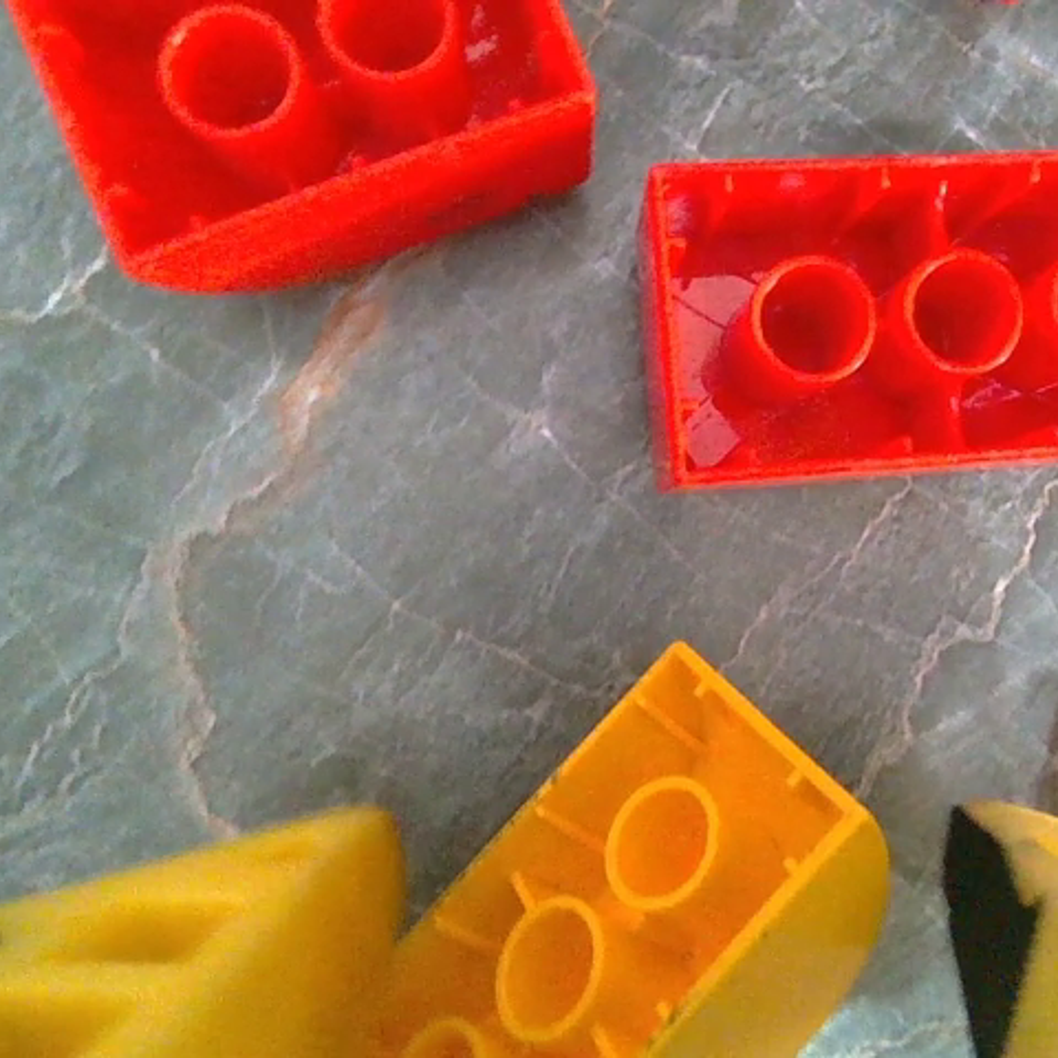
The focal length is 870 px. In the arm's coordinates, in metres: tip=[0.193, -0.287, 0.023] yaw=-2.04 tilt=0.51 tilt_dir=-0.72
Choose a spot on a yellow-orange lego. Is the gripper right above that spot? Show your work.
Yellow-orange lego: at (646, 902)
Spot straight below the gripper: (665, 852)
Offset right in the image ~ -0.003 m
Offset up in the image ~ 0.000 m
Image right, in the arm's axes = (cos(yaw), sin(yaw)) = (cos(-2.04), sin(-2.04)) = (-0.452, -0.892)
Image up, in the arm's axes = (-sin(yaw), cos(yaw)) = (0.892, -0.452)
Move = offset right * image right + offset up * image up = -0.003 * (-0.452, -0.892) + 0.000 * (0.892, -0.452) = (0.001, 0.003) m
Goal = tip + move = (0.193, -0.287) + (0.001, 0.003) = (0.194, -0.284) m
Length of the move = sqrt(0.001**2 + 0.003**2) = 0.003 m
Lined up (within 0.02 m)? 0.003 < 0.02, so yes
